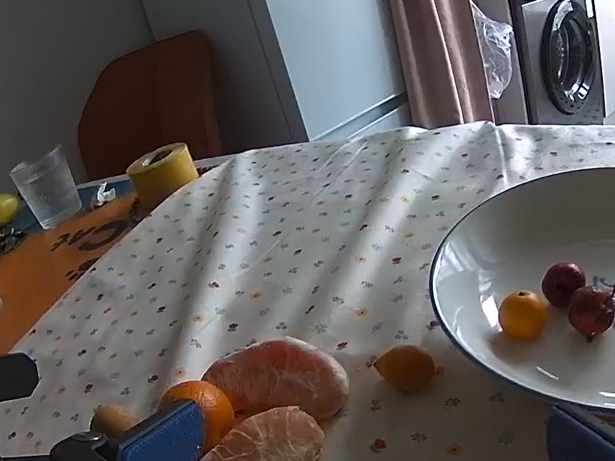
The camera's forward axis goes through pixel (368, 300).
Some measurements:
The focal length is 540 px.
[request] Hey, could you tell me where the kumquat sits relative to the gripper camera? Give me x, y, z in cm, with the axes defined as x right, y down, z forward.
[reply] (1.7, 4.6, 26.4)
